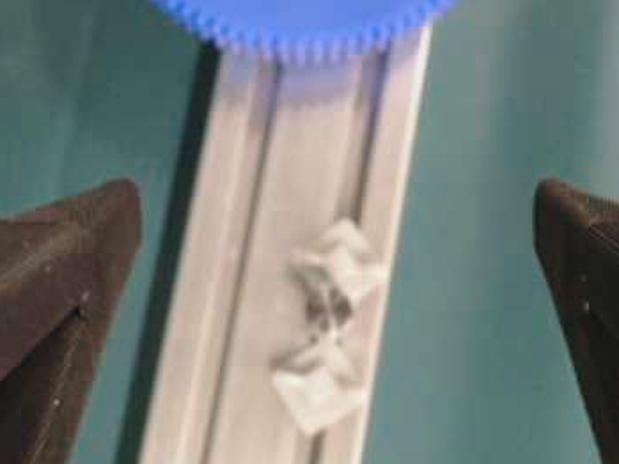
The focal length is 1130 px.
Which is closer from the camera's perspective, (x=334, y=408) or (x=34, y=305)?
(x=34, y=305)

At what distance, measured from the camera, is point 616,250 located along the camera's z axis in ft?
0.42

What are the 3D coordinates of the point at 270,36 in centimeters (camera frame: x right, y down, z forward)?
(-1.0, -5.1, 29.4)

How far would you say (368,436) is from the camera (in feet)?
1.05

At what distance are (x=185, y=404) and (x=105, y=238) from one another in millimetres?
163

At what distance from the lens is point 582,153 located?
0.34 metres

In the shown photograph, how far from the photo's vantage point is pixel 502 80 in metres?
0.34

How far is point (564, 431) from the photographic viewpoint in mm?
319

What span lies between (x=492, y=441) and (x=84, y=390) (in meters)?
0.19

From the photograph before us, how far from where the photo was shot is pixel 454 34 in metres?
0.34

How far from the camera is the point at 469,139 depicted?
338 millimetres

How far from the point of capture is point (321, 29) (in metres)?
0.29

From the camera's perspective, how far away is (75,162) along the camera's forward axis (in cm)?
33.8

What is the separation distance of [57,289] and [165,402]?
177 mm

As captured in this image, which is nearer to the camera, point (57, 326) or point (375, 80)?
point (57, 326)

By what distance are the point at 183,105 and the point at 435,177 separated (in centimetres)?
7.9

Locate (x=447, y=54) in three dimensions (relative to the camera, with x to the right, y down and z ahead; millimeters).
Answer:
(42, -55, 343)

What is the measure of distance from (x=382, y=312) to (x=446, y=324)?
26mm

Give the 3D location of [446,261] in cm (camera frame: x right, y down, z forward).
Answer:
(4.0, 0.9, 33.1)

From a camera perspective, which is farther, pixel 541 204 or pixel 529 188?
pixel 529 188
